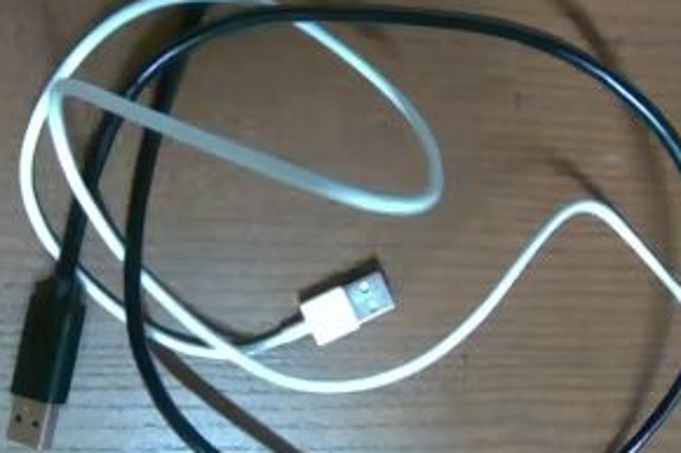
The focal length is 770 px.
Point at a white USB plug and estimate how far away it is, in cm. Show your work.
Pixel: (344, 303)
Endpoints: (308, 324), (386, 285)
Span in the image = √((386 - 308)² + (324 - 285)²) = 87 px
Real span ≈ 2.6 cm
Distance from the camera = focal length · real span / span in the image = 770 · 2.6 / 87 = 23.0 cm
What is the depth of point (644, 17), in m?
0.242
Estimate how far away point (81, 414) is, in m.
0.215
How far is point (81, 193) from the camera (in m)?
0.200
